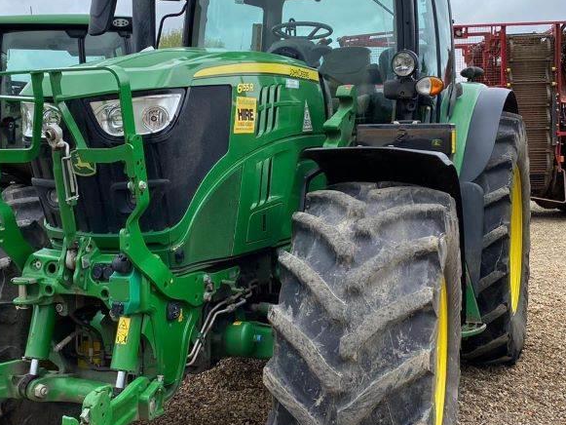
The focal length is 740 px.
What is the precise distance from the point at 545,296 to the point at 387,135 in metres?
3.84

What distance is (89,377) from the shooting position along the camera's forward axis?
2.65m

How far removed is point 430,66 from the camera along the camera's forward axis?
3.83 meters

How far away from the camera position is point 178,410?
3.74 m

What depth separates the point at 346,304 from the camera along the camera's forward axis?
2321 mm

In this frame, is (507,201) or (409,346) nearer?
(409,346)

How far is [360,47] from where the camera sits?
360 cm

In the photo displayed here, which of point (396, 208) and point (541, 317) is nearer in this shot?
point (396, 208)

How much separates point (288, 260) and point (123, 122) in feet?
2.34

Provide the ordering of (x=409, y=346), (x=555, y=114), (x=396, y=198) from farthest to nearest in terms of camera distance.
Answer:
1. (x=555, y=114)
2. (x=396, y=198)
3. (x=409, y=346)

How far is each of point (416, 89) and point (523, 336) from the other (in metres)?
1.98

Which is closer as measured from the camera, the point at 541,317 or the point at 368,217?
the point at 368,217

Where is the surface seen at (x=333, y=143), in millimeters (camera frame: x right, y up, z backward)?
(210, 287, -3112)

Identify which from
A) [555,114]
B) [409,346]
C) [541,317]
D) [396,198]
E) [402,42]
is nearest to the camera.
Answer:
[409,346]

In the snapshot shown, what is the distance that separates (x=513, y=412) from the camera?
383cm

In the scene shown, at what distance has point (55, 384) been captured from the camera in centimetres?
255

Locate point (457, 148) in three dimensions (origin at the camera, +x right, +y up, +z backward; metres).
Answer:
(0.84, 0.31, -3.67)

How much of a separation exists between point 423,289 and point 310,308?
35 centimetres

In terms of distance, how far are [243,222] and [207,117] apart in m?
0.45

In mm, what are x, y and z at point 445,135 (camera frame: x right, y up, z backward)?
(677, 325, -3153)

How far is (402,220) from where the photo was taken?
102 inches

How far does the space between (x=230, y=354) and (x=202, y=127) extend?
0.90 m

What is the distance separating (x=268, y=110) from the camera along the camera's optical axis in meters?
2.98
